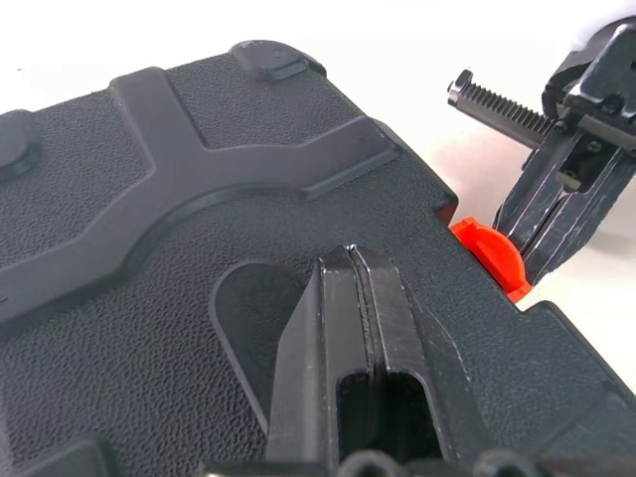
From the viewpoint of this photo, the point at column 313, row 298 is 7.0cm away.
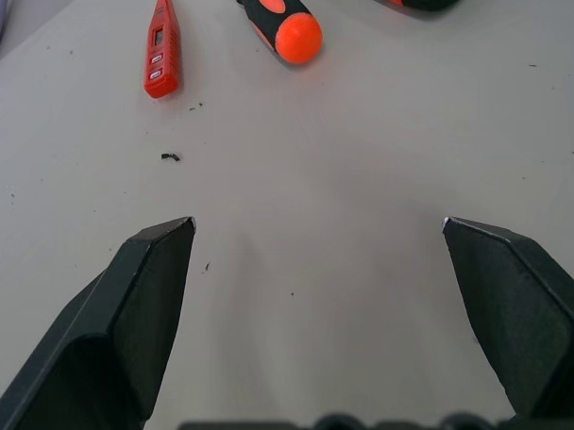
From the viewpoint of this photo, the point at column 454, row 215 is 11.3cm away.
